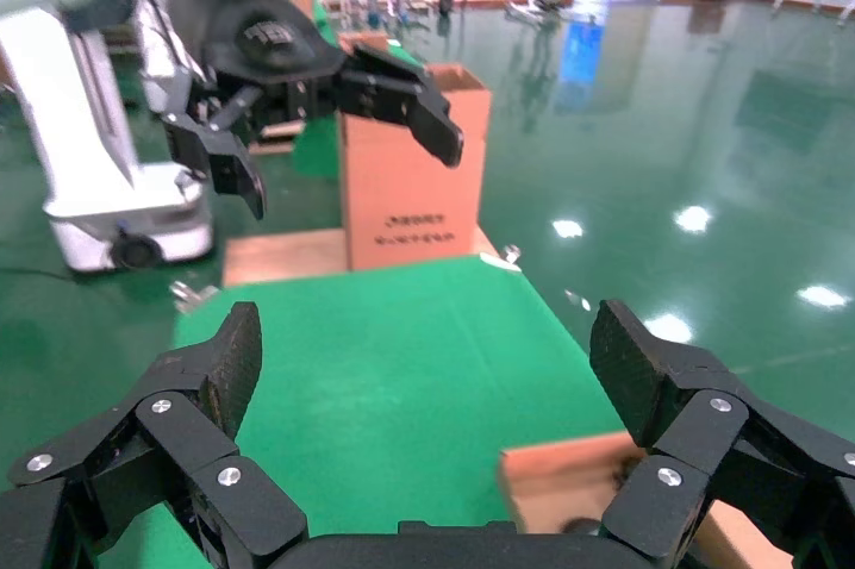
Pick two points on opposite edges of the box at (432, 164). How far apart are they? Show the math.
Actual size ≈ 41.0 cm
Opposite edges: (341, 170), (484, 161)
Size in the image = √((484 − 341)² + (170 − 161)²) = 143 px
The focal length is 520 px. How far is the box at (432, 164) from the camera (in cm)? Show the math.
Distance from the camera = focal length × actual size / size in the image = 520 × 41.0 / 143 = 149.1 cm
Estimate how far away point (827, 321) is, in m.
1.783
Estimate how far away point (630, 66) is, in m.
4.470
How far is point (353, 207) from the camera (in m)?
1.483
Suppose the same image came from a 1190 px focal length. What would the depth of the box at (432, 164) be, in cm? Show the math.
Distance from the camera = focal length × actual size / size in the image = 1190 × 41.0 / 143 = 341.2 cm
